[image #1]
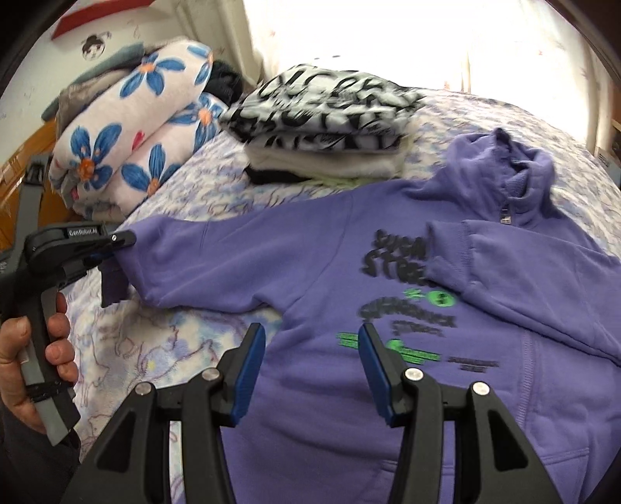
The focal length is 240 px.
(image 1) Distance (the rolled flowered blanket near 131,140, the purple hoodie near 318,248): 57.7cm
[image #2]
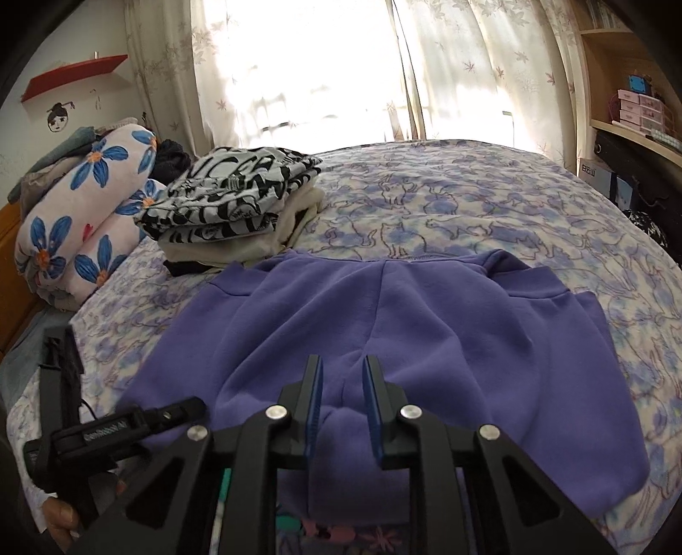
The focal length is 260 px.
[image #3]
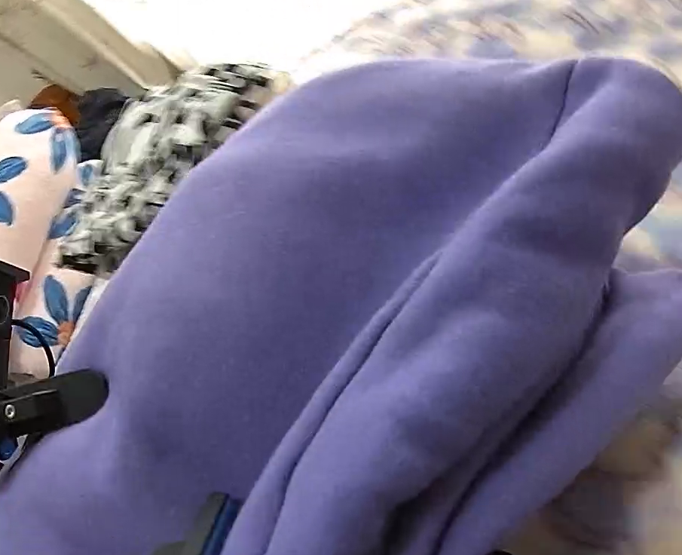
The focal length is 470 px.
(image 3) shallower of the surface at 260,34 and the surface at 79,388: The surface at 79,388
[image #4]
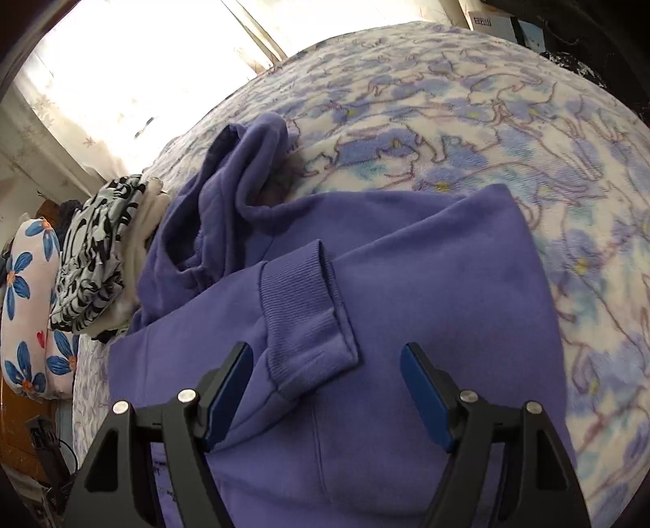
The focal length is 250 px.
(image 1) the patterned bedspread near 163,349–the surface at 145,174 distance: 51.9cm
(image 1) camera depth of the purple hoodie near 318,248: 27.0cm
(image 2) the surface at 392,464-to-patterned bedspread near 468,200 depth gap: 40.2cm
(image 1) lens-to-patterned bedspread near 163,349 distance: 21.9cm
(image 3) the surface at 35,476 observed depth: 11.4cm
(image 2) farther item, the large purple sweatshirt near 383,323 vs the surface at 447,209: The surface at 447,209
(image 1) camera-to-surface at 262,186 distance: 41.6cm
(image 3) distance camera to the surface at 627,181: 9.9cm
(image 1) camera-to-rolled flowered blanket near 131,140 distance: 41.2cm
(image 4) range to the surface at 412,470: 9.6cm
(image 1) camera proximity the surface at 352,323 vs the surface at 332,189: The surface at 352,323
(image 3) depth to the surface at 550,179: 9.9cm
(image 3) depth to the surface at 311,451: 8.6cm
